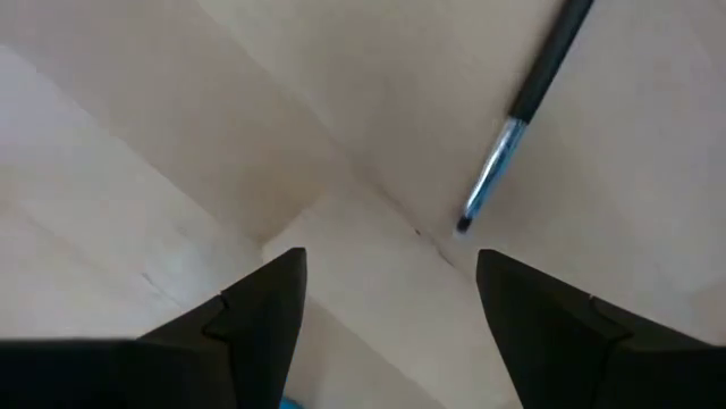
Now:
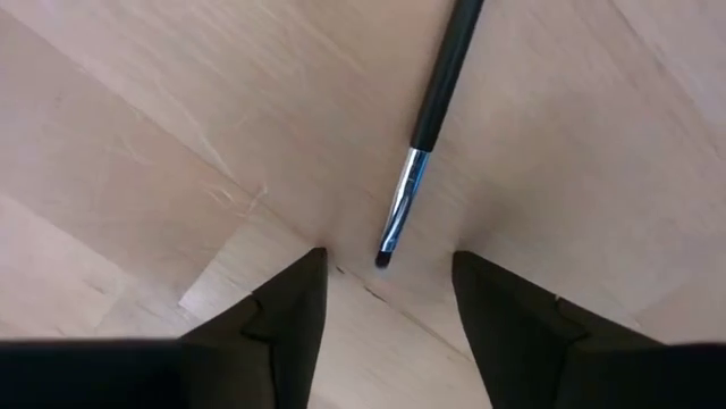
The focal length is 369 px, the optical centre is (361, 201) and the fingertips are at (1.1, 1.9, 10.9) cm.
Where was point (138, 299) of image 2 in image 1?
[223, 248]
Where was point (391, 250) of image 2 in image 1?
[472, 216]
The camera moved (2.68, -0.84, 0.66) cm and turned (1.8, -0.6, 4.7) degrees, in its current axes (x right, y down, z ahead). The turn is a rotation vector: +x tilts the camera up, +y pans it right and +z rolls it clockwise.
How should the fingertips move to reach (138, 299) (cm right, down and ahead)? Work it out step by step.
In image 1: (223, 248)
Lens distortion: small
With the camera's turn undone = (223, 248) rotated by (-1.8, 0.6, -4.7) degrees = (231, 271)
Shift in x = 231 − 138 = 93 px
Pixels from centre = 231 − 361 = -130 px
Depth = (focal length × move right − pixels from centre × move ahead) / shift = (369 × 2.68 − (-130) × 0.66) / 93 = (988.92 − (-85.8)) / 93 = 1074.72 / 93 = 11.6 cm
Right of the camera = (x − centre x) × depth / focal length = (138 − 361) × 11.6 / 369 = -7.0 cm
Down from the camera = (y − centre y) × depth / focal length = (299 − 201) × 11.6 / 369 = 3.1 cm
From the fingertips = (right, down, depth) − fingertips = (-7.0, 3.1, 11.6) − (1.1, 1.9, 10.9) = (-8.1, 1.2, 0.7) cm
Between the fingers? no
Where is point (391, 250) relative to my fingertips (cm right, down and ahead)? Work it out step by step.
In image 1: (472, 216)
Lens distortion: small
With the camera's turn undone = (472, 216) rotated by (-1.8, 0.6, -4.7) degrees = (478, 218)
Shift in x = 478 − 391 = 87 px
Pixels from centre = 478 − 361 = 117 px
Depth = (focal length × move right − pixels from centre × move ahead) / shift = (369 × 2.68 − 117 × 0.66) / 87 = (988.92 − 77.22) / 87 = 911.7 / 87 = 10.5 cm
Right of the camera = (x − centre x) × depth / focal length = (391 − 361) × 10.5 / 369 = 0.9 cm
Down from the camera = (y − centre y) × depth / focal length = (250 − 201) × 10.5 / 369 = 1.4 cm
From the fingertips = (right, down, depth) − fingertips = (0.9, 1.4, 10.5) − (1.1, 1.9, 10.9) = (-0.2, -0.5, -0.4) cm
Between the fingers? yes
